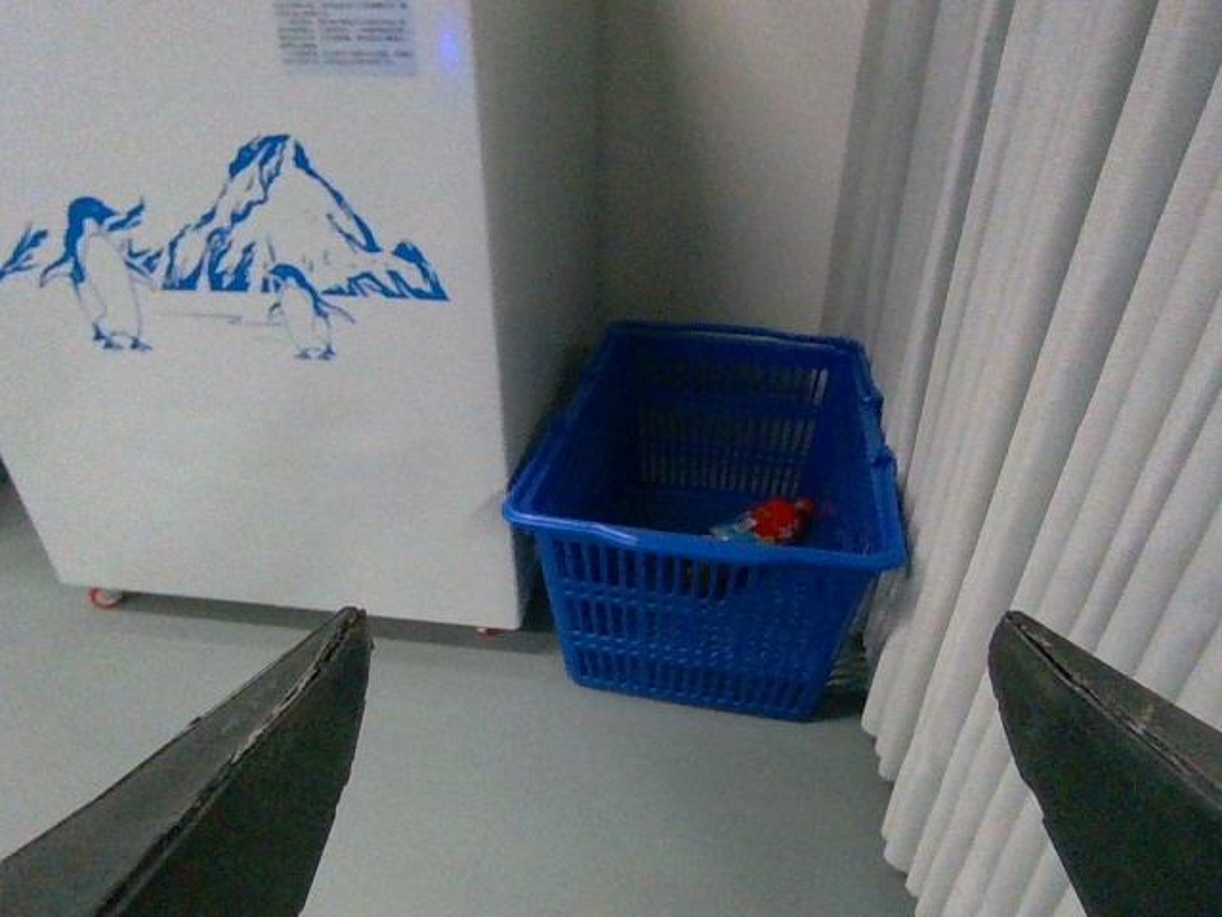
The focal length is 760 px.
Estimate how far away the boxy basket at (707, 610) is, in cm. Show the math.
Real span ≈ 35.9 cm
Opposite edges: (509, 486), (906, 543)
Apparent span = sqrt((906 - 509)^2 + (543 - 486)^2) = 401 px
Depth = focal length * real span / apparent span = 760 * 35.9 / 401 = 68.0 cm
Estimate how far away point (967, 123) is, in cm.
54.7
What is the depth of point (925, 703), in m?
0.604
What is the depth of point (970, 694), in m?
0.546
